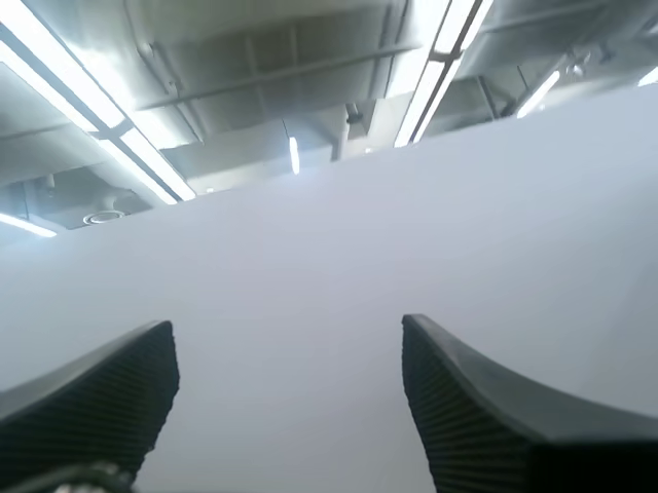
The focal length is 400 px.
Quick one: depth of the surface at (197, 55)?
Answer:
Around 1748 mm.
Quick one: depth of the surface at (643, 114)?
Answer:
Around 693 mm.
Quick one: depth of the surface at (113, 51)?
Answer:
Around 1629 mm.
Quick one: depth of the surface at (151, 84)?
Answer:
Around 1833 mm.
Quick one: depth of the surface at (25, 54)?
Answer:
Around 1132 mm.
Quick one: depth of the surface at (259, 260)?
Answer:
Around 588 mm.
